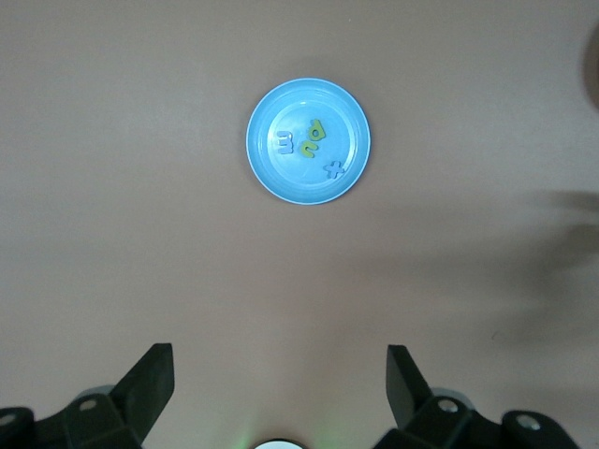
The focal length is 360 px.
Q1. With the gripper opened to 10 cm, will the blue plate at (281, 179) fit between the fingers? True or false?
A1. false

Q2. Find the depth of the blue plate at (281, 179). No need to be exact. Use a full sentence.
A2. The image puts the blue plate at (281, 179) at a depth of 61 cm.

